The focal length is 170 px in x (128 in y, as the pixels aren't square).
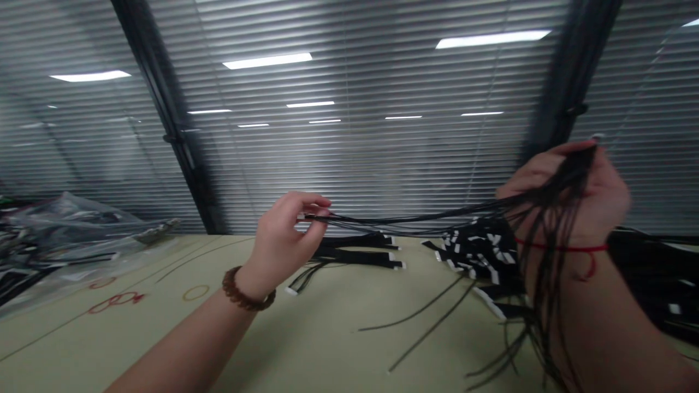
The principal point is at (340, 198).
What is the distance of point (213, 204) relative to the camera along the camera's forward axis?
63.2cm

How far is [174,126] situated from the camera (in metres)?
0.52

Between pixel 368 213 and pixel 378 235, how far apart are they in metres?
0.16

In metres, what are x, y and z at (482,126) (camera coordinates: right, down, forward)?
(0.394, -0.266, 0.481)

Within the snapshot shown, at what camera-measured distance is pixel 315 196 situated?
0.18m

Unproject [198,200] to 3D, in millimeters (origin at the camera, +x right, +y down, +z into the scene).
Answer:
(-502, 10, 614)

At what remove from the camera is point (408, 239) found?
1.792 ft

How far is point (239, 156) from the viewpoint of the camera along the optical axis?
0.59 meters

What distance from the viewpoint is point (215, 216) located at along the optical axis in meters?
0.64

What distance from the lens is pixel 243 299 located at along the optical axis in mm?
157

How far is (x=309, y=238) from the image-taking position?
0.585ft

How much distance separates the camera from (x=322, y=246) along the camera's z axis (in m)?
0.51

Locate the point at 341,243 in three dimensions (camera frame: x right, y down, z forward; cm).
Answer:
(0.2, 18.1, 52.2)
